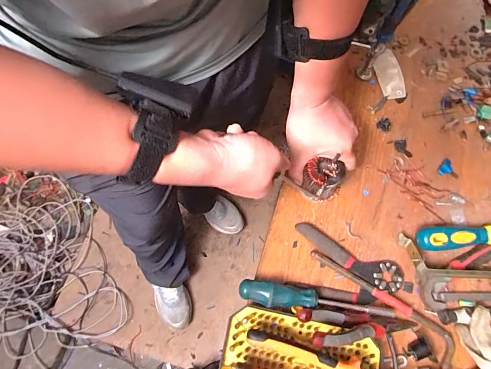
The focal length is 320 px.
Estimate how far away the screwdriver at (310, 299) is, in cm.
41.1
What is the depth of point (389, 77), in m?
0.549
